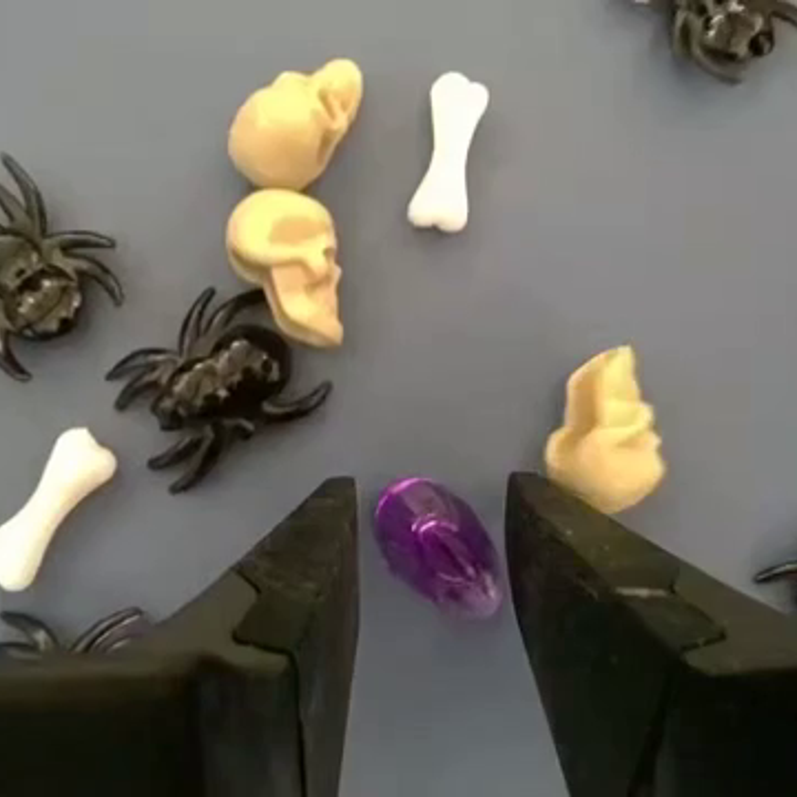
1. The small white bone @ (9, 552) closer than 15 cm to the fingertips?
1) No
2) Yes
2)
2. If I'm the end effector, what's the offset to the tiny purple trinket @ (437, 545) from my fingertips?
Right by 0.1 cm; down by 0.2 cm; back by 0.4 cm.
